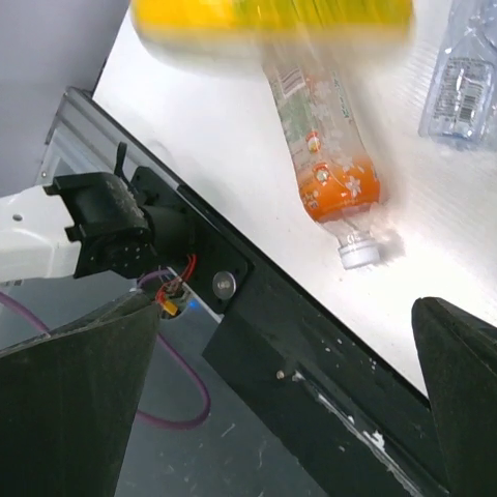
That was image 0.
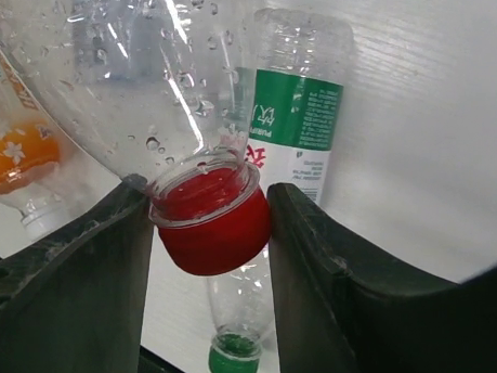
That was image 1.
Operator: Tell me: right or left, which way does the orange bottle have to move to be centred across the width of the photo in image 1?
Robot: Right.
